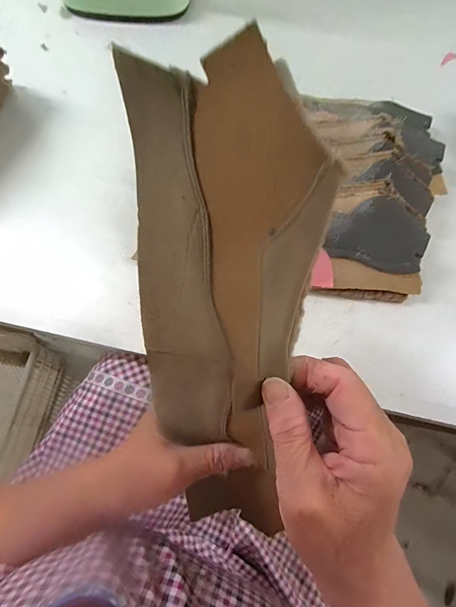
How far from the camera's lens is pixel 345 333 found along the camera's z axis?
38.9 cm

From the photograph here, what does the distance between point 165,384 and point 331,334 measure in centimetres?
23.0

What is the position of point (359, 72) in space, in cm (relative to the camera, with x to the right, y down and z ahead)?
(29.4, -52.0, 72.7)

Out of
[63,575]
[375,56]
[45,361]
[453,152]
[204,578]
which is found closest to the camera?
[63,575]

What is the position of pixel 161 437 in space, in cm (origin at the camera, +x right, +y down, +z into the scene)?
(-4.9, 9.9, 23.9)

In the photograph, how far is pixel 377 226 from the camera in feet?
1.264

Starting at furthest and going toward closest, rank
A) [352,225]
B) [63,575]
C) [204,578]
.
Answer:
1. [352,225]
2. [204,578]
3. [63,575]

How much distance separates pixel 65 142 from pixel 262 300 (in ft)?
1.729

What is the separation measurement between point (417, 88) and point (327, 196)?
0.797 m

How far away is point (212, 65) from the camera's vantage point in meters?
0.160

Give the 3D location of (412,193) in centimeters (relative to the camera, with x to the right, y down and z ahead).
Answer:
(23.5, -14.1, 41.3)

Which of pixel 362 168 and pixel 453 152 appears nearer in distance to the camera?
pixel 362 168

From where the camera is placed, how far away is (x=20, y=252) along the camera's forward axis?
52.4cm

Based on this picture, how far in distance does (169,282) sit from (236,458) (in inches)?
5.47

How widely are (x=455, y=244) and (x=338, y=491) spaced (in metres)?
0.424

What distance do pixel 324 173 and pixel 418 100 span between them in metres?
0.786

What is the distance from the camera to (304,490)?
158 mm

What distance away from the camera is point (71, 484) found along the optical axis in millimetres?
253

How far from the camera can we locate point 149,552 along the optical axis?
0.841ft

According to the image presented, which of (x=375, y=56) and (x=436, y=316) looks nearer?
(x=436, y=316)

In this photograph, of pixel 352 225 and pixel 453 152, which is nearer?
pixel 352 225

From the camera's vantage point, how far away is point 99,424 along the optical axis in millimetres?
371

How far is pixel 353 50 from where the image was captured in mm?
715
